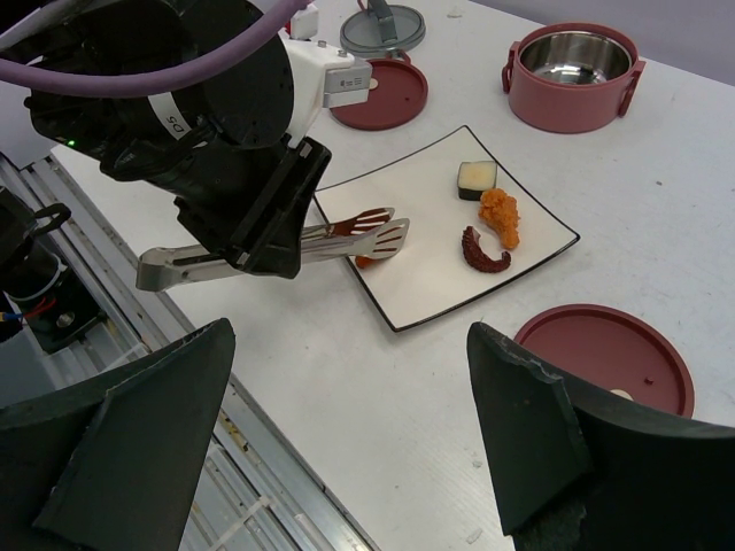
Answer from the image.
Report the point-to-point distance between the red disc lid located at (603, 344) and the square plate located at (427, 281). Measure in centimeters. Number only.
17.2

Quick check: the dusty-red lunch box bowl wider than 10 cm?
yes

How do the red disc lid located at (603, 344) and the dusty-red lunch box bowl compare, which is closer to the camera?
red disc lid

